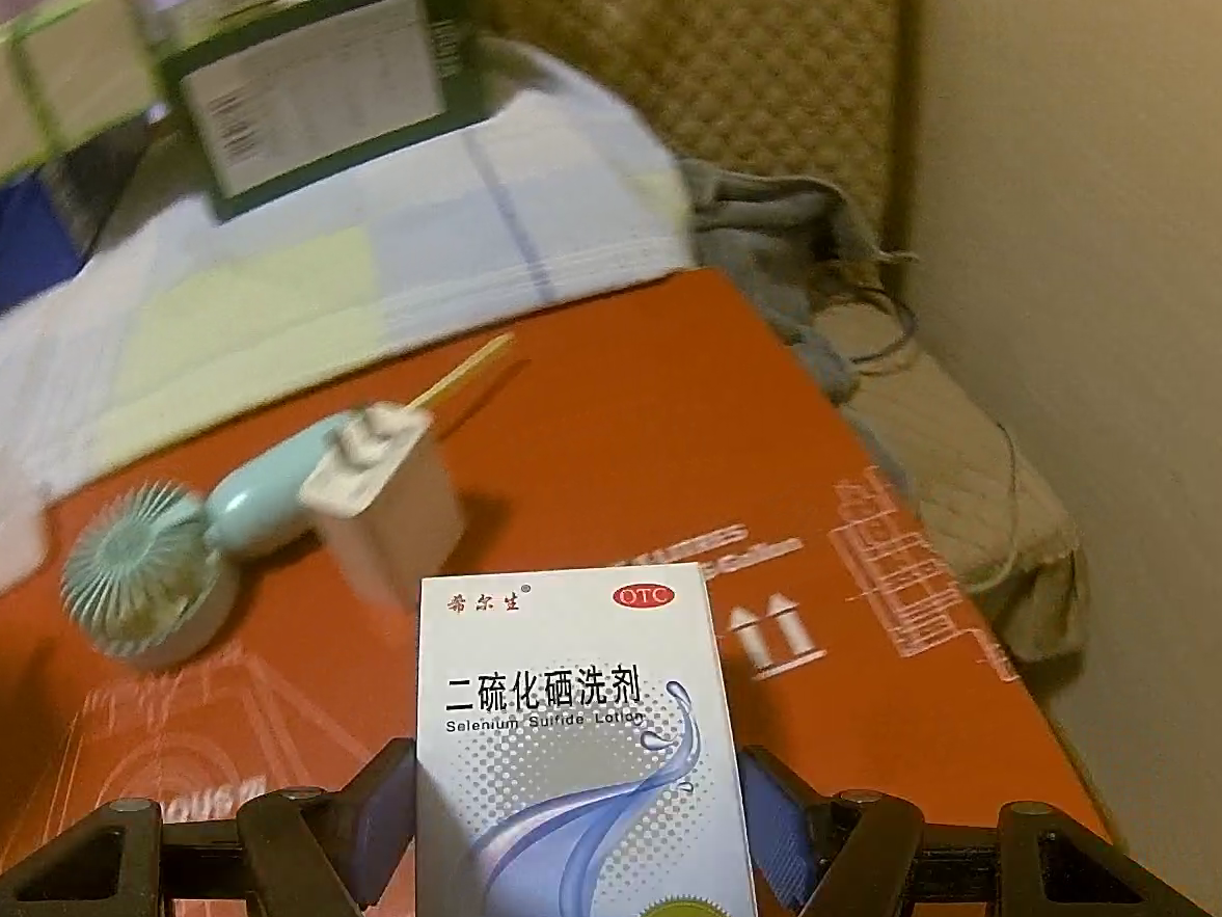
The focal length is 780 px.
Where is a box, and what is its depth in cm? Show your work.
Pixel: (578, 836)
Edges: (419, 778), (738, 778)
Size in the image = 738 - 419 = 319 px
Real size ≈ 5.5 cm
Depth = focal length · real size / size in the image = 780 · 5.5 / 319 = 13.4 cm
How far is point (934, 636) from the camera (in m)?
0.223
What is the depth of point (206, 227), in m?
0.431
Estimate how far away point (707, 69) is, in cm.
60.8
